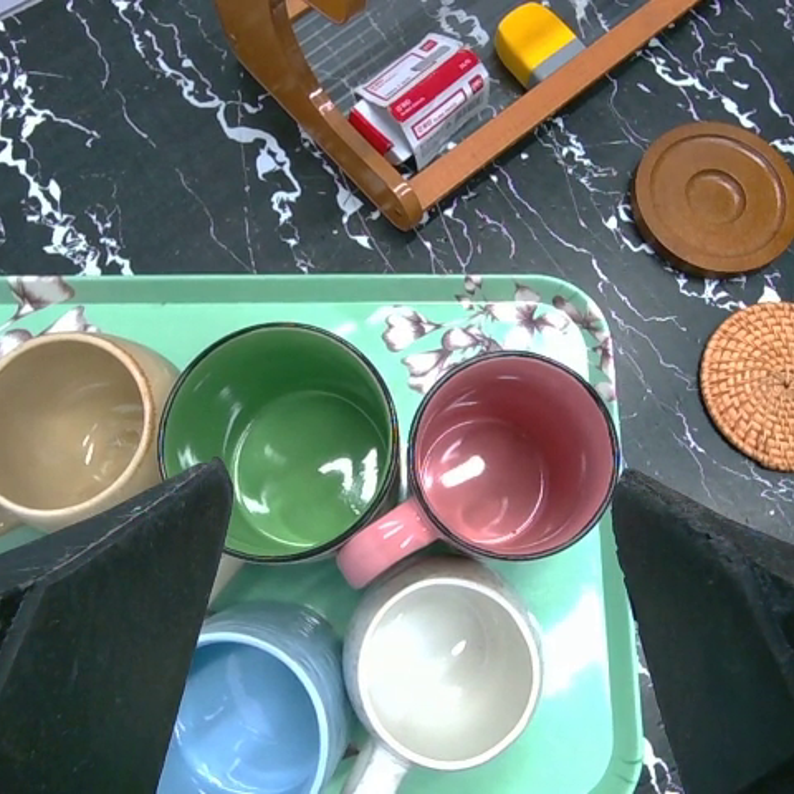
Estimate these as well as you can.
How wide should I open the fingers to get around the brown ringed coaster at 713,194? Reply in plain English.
That'd be about 10.8 cm.
